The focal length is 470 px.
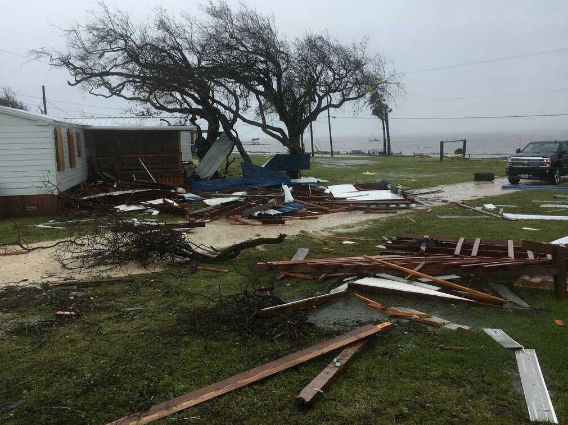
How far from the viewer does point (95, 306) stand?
6.18 meters

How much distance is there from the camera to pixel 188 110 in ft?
85.5

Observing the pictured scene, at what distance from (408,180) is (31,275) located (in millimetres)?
18150

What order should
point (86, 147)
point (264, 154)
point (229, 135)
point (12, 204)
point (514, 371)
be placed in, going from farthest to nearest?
1. point (264, 154)
2. point (229, 135)
3. point (86, 147)
4. point (12, 204)
5. point (514, 371)

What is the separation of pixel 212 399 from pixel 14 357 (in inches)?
90.9

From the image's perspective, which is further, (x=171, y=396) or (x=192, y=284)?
(x=192, y=284)

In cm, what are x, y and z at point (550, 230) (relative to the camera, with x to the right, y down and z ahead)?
(583, 39, 1028)

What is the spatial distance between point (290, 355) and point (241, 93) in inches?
867

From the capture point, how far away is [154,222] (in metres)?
11.5

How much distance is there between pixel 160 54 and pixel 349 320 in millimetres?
21073

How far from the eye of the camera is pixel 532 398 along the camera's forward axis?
373 cm

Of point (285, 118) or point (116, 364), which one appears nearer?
point (116, 364)

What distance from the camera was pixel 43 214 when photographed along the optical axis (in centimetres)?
1367

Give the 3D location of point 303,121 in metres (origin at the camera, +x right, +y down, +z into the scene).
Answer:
(1.02, -4.83, 24.65)

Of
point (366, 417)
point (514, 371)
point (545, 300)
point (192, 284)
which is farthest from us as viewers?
point (192, 284)

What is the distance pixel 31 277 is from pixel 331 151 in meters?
48.9

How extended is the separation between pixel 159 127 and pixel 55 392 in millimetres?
16379

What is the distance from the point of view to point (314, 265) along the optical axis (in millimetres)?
7107

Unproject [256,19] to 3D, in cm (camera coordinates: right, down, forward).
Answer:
(-137, -974, 2332)

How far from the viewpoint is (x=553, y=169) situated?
19.0 m

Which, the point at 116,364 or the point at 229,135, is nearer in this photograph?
the point at 116,364

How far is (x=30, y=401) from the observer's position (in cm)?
387

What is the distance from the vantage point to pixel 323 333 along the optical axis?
507 centimetres
